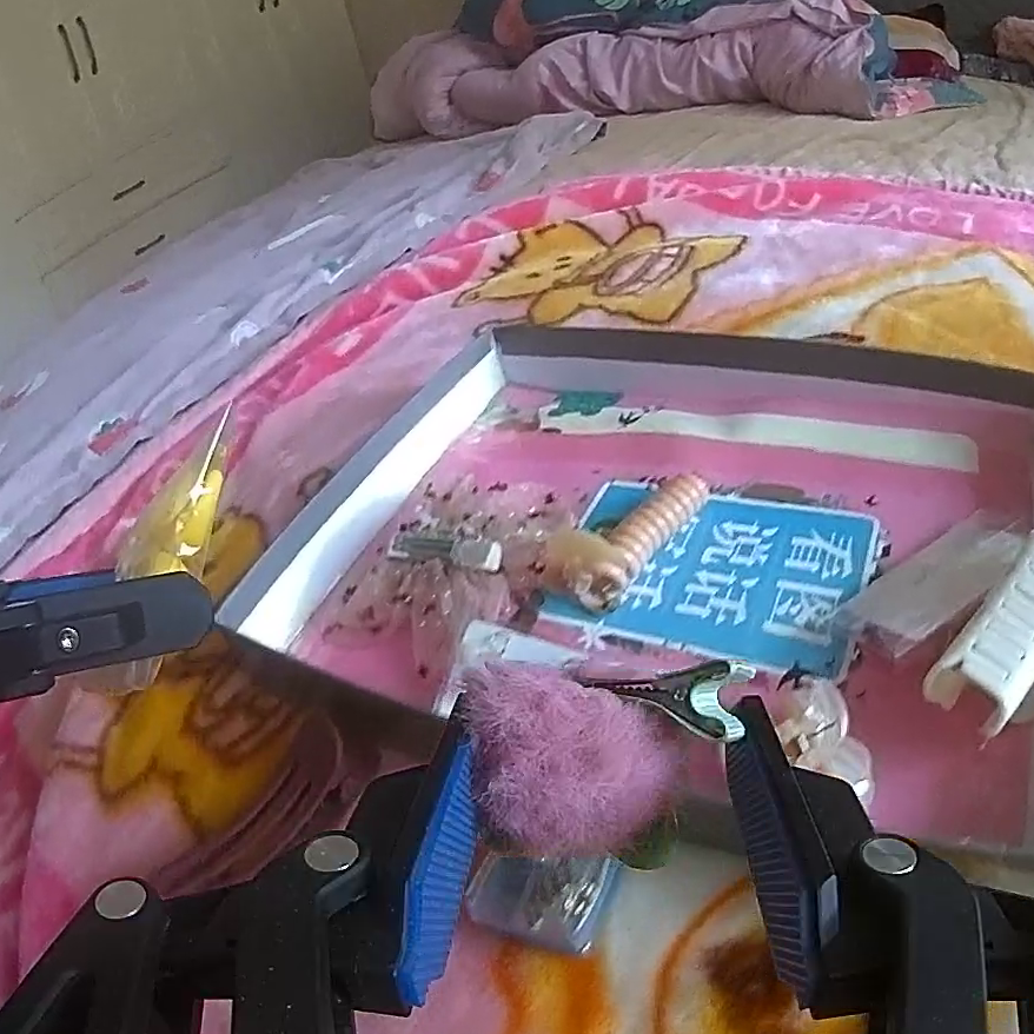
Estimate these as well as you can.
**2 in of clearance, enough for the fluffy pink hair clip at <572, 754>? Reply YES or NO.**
YES

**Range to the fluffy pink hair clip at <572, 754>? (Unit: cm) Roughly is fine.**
roughly 10 cm

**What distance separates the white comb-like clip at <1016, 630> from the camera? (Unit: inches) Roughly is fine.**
roughly 7 in

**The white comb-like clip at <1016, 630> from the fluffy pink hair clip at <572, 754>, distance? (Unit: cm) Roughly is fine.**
roughly 15 cm

